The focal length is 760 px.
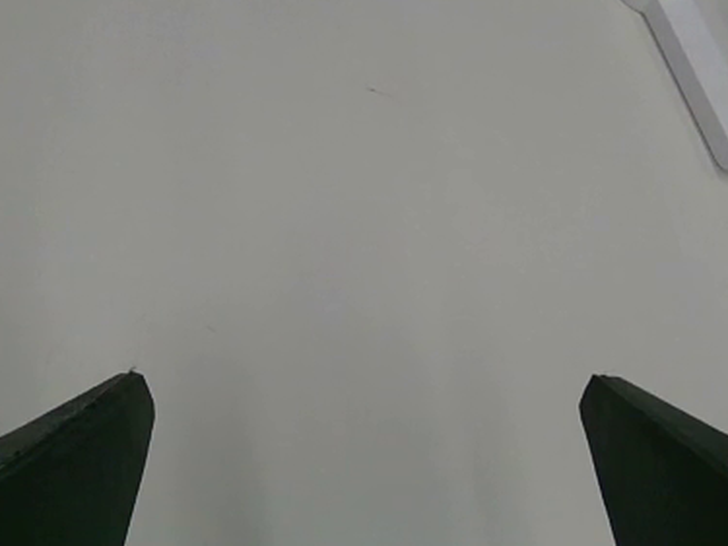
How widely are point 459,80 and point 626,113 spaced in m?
0.118

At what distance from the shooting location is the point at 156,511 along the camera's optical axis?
331 mm

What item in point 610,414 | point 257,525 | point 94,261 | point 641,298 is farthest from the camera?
point 641,298

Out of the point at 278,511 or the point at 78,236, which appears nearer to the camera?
the point at 278,511

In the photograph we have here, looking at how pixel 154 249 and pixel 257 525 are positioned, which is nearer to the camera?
pixel 257 525

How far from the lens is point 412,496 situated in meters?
0.355

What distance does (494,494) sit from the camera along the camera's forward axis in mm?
363

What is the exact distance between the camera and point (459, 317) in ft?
1.339

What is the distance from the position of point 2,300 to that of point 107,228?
0.062 meters

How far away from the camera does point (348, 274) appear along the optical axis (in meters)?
0.408

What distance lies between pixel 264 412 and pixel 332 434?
34mm

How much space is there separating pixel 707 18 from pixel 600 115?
16.0 centimetres

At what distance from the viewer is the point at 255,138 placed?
0.441 metres

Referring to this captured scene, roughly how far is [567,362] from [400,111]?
7.25 inches

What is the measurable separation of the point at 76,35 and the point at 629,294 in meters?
0.360

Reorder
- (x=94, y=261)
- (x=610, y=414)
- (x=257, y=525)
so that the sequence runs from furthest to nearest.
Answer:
(x=94, y=261), (x=257, y=525), (x=610, y=414)

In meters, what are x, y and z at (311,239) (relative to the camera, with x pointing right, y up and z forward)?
(-0.028, 0.018, 0.414)

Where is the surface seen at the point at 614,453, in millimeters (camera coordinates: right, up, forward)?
(45, -32, 133)

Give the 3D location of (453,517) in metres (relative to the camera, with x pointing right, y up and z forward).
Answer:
(0.042, -0.116, 0.353)

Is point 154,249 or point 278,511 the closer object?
point 278,511

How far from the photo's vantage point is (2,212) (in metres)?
0.389

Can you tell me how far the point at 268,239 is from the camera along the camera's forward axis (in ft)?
1.343

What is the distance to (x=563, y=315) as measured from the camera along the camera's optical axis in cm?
42.1
